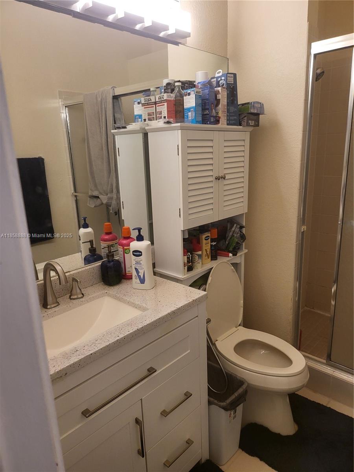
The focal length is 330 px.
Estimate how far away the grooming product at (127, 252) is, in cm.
151.9
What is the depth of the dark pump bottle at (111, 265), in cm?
145.7
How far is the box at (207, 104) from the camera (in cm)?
158.5
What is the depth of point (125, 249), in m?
1.48
